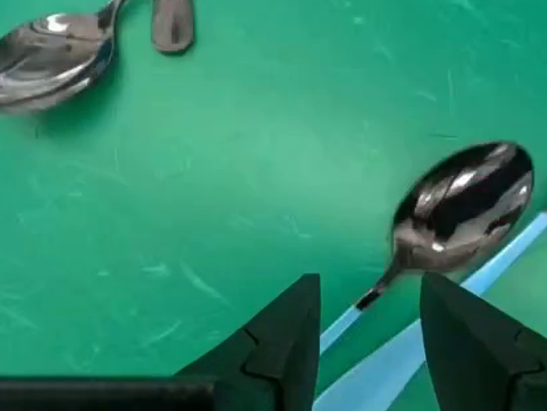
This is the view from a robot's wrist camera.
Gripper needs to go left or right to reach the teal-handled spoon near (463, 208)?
right
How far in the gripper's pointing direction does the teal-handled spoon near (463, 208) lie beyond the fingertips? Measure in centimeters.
4.5
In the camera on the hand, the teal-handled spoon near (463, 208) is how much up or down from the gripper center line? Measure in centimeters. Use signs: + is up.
0.8
